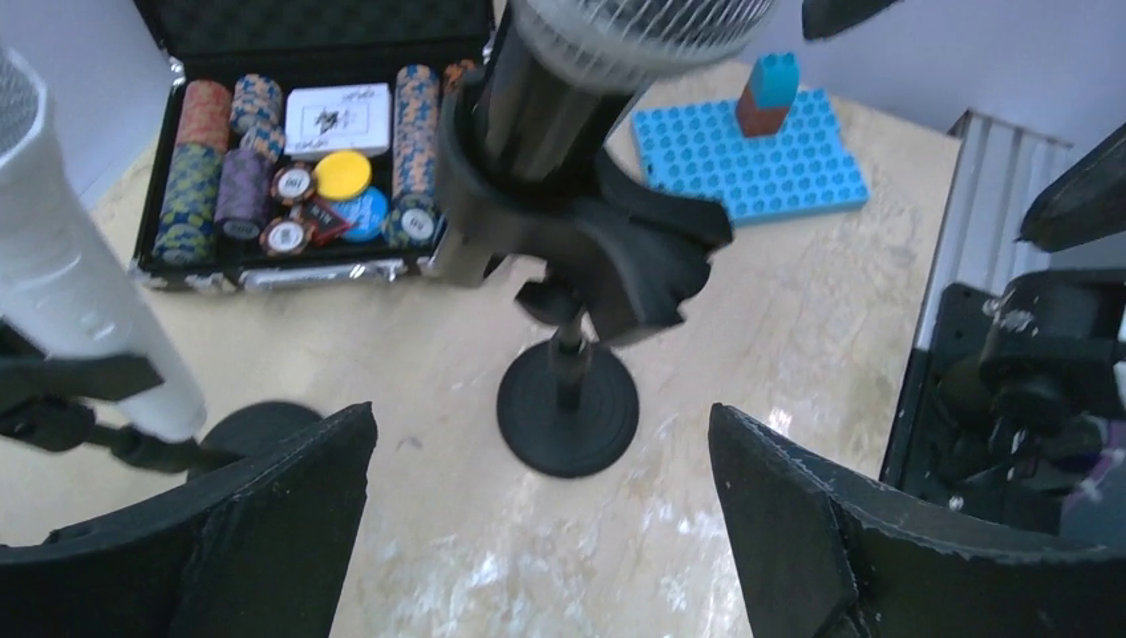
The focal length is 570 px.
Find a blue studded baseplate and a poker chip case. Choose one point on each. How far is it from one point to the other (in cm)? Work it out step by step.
Blue studded baseplate: pixel (784, 176), depth ≈ 50.9 cm
Poker chip case: pixel (315, 43), depth ≈ 52.0 cm
Difference across the image ≈ 44.4 cm
Depth difference = 52.0 - 50.9 = 1.1 cm
Total distance = √(difference across the image² + depth difference²) = √(44.4² + 1.1²) = 44.4 cm
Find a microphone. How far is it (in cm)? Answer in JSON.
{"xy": [72, 305], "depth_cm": 17.5}
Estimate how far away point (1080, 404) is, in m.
0.334
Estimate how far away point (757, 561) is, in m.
0.111
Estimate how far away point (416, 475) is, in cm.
42.5
